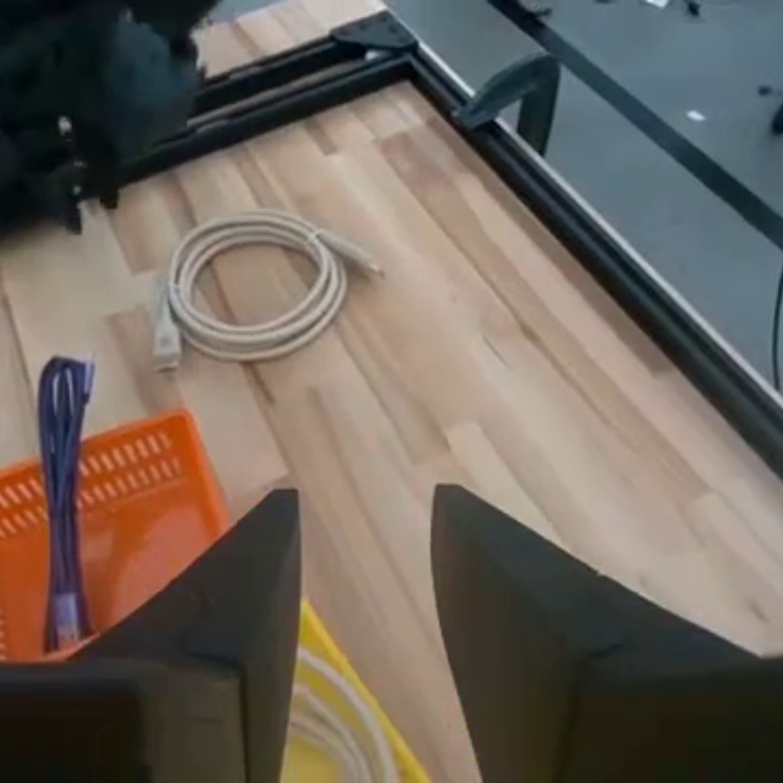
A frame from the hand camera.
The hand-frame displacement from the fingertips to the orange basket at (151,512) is 0.103 m to the left, 0.160 m down and 0.280 m forward.
